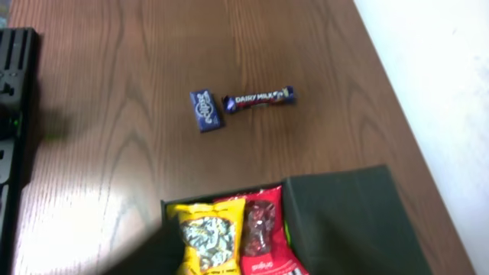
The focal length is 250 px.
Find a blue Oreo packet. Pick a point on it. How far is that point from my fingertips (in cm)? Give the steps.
Where the fingertips would meet: at (241, 227), depth: about 9.5 cm
Blue Oreo packet: at (209, 122), depth: about 44.6 cm
Ahead = object depth - fingertip depth = 44.6 - 9.5 = 35.1 cm
Right of the fingertips: about -5.8 cm
Down from the fingertips: about -5.9 cm
Total distance = sqrt(ahead^2 + right^2 + down^2) = sqrt(35.1^2 + (-5.8)^2 + (-5.9)^2) = 36.1 cm
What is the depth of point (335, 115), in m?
0.517
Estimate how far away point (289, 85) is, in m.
0.528
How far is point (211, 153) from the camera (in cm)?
44.9
